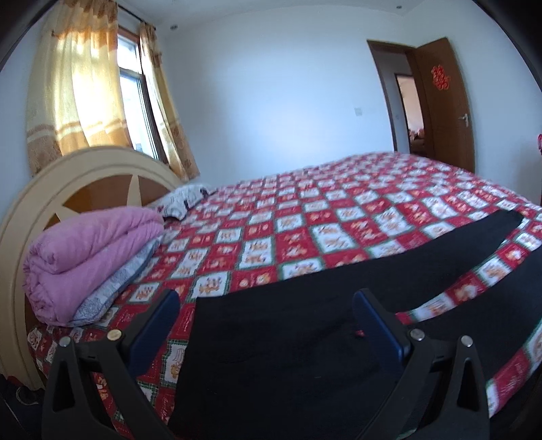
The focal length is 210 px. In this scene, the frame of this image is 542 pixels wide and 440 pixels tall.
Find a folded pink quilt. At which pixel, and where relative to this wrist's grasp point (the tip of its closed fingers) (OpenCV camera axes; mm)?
(91, 256), offset (-460, 33, 273)

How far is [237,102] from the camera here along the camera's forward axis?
6.584 feet

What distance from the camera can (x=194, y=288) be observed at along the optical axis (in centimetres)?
42.2

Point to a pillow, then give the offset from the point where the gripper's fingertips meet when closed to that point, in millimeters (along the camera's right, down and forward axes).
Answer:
(184,199), offset (-445, -212, 952)

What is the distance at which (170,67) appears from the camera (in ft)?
5.756

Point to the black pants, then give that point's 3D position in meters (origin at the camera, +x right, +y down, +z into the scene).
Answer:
[305, 345], at (0.050, 0.142, 0.226)

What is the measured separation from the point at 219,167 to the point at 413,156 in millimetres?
2002

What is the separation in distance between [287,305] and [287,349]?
0.091 m

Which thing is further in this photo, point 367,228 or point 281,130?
point 281,130

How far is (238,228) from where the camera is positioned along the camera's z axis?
2.240ft

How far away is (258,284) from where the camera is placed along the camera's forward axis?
1.287 feet

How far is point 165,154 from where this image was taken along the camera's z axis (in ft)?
5.321

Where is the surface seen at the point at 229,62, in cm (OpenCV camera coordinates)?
(-40.4, -195.1, 177.9)

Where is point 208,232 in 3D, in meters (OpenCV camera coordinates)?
(-0.196, 0.004, 0.710)

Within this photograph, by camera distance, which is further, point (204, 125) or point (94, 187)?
point (204, 125)

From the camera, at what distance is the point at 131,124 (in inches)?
50.59

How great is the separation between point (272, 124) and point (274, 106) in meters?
0.220

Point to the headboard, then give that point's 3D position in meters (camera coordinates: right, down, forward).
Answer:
(101,176), at (-0.853, -0.287, 0.806)

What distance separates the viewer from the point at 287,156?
7.461 feet

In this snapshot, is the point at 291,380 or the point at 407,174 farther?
the point at 407,174

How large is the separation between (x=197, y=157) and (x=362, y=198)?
209.5 centimetres
